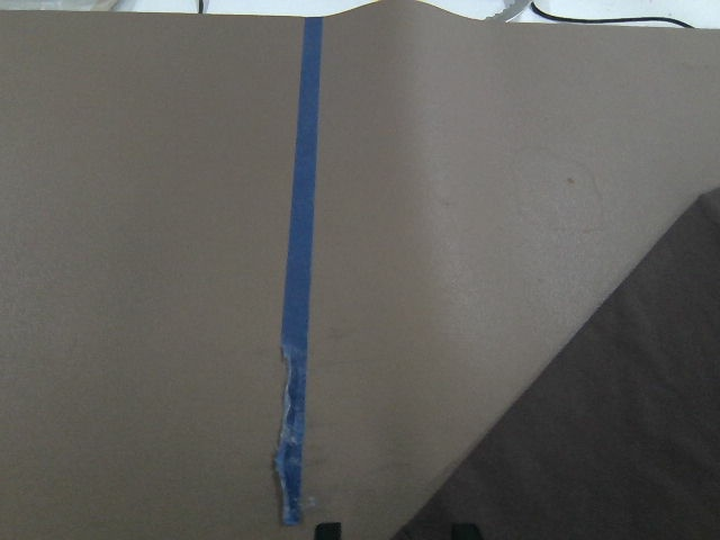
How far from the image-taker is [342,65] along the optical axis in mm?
274

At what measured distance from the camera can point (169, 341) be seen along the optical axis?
19.4cm

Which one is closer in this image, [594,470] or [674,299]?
[594,470]

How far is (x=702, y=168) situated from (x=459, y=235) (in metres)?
0.13

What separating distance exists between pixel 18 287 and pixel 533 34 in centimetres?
28.4

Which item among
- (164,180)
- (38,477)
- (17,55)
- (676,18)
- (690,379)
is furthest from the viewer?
(676,18)

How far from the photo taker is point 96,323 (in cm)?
19.6

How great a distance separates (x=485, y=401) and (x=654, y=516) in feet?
0.21

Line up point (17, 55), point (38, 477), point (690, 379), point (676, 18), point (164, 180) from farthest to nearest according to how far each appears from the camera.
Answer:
point (676, 18) > point (17, 55) > point (164, 180) > point (690, 379) > point (38, 477)

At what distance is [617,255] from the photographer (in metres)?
0.22

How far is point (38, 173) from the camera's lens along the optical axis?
0.23 m

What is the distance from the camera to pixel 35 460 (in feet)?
0.56

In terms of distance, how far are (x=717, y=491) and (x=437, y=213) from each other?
0.14m

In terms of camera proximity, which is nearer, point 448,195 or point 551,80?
point 448,195

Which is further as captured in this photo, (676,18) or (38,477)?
(676,18)

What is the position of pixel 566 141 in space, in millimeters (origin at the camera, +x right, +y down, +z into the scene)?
(99, -64, 253)

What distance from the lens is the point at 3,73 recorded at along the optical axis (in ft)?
0.86

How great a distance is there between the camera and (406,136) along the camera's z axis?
25.0 cm

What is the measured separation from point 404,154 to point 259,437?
0.14m

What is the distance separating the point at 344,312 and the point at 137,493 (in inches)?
3.64

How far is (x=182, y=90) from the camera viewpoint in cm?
26.1

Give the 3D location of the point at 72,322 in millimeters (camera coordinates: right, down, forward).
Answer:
(-108, 18, 196)

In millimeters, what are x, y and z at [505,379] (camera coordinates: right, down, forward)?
(53, 39, 191)
